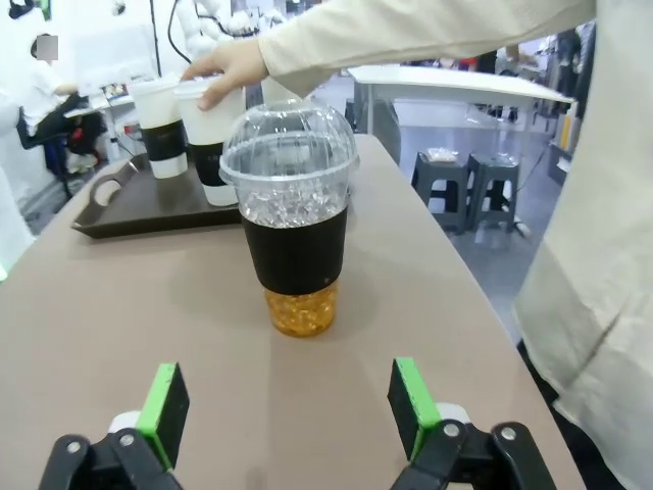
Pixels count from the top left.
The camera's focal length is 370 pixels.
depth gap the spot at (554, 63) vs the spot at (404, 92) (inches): 72.8
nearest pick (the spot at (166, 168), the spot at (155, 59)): spot at (166, 168)
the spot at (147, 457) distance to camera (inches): 2.9
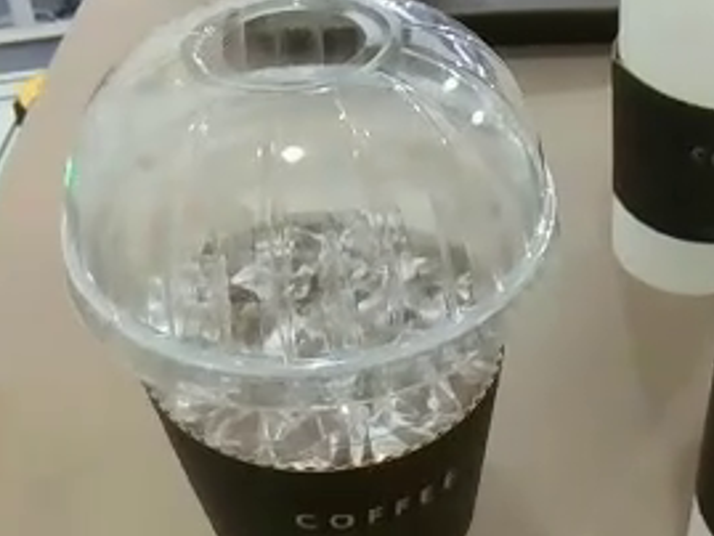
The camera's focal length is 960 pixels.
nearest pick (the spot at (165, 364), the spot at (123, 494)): spot at (165, 364)
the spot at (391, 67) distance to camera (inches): 6.1
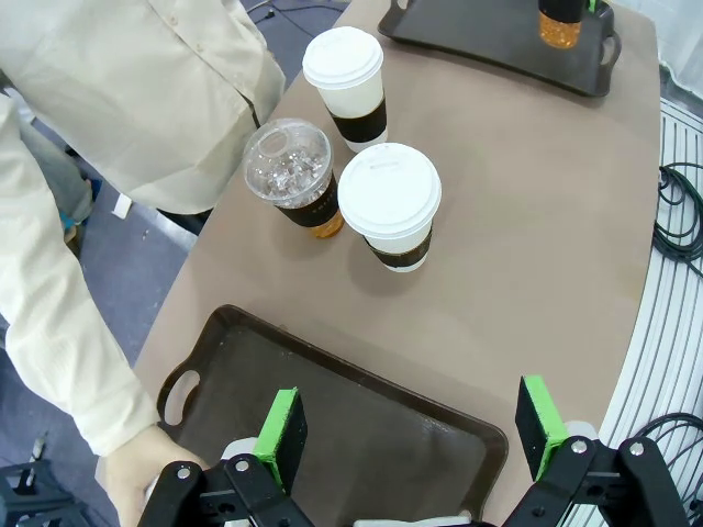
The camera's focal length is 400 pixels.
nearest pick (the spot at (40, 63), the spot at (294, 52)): spot at (40, 63)
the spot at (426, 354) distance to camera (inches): 17.6
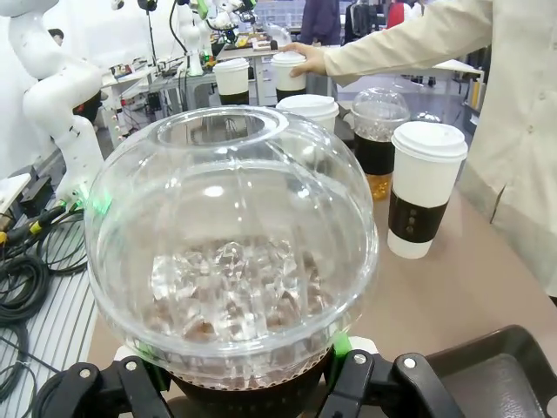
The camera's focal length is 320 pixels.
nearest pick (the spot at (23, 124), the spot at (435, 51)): spot at (435, 51)
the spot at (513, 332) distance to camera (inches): 10.0
